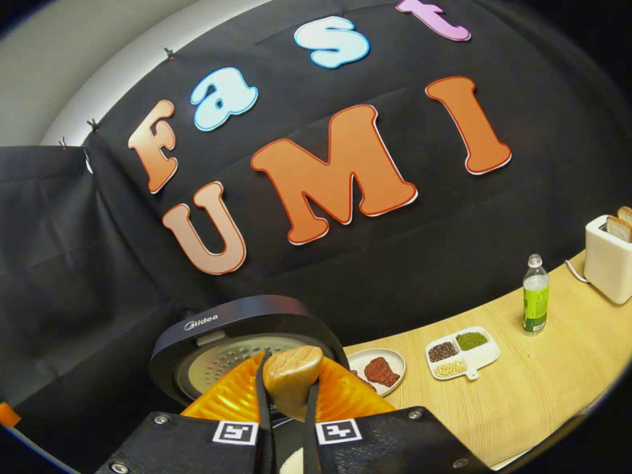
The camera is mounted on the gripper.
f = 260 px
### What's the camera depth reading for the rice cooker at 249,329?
The camera is 202 mm from the rice cooker at 249,329.

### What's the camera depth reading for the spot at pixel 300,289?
The camera is 739 mm from the spot at pixel 300,289.

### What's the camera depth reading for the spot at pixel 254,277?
The camera is 769 mm from the spot at pixel 254,277.

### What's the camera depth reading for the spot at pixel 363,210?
The camera is 629 mm from the spot at pixel 363,210.

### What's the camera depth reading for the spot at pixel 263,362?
The camera is 118 mm from the spot at pixel 263,362.

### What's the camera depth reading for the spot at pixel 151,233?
The camera is 844 mm from the spot at pixel 151,233.

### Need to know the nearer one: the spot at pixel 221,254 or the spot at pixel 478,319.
The spot at pixel 478,319 is nearer the lens.

